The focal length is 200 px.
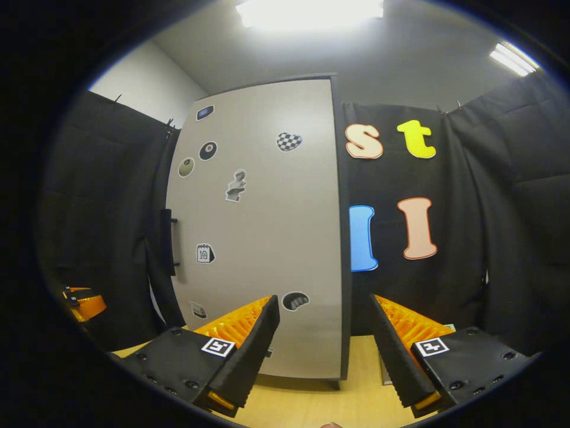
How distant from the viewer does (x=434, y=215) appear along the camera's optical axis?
2.147 ft

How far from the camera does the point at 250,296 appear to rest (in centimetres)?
30.9

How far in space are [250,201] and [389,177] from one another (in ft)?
2.37

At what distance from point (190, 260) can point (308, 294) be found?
242 mm

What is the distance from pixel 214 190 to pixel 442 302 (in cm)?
101.2

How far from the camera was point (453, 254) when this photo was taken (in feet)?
1.85

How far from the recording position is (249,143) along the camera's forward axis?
346 mm

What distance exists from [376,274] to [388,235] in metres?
0.20

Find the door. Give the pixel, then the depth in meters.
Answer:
(263, 238), 0.317 meters

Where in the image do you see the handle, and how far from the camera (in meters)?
[167,242], 0.317 meters

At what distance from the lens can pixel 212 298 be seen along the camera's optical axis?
1.064 feet

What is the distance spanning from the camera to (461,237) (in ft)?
1.80

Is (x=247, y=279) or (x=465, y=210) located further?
(x=465, y=210)

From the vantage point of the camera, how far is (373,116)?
2.814 feet

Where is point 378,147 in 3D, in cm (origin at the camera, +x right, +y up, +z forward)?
(45.6, 39.0, 81.7)

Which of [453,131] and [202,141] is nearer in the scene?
[202,141]

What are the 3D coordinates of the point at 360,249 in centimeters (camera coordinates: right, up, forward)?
(32.6, -18.0, 76.0)

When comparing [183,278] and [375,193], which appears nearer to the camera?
[183,278]

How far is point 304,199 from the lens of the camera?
0.31 metres
